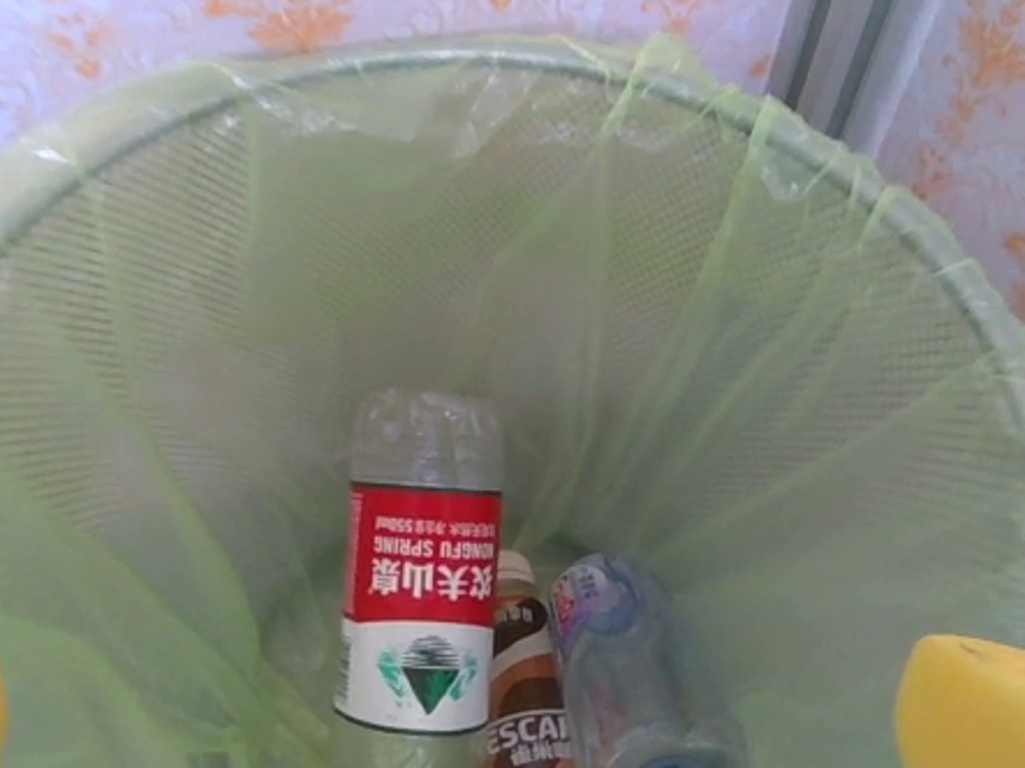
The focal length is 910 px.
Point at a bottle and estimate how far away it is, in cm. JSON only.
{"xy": [429, 449], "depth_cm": 35.9}
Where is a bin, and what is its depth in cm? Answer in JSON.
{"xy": [753, 368], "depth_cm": 30.0}
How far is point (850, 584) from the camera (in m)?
0.240
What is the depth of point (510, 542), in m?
0.442
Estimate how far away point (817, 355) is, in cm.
26.8
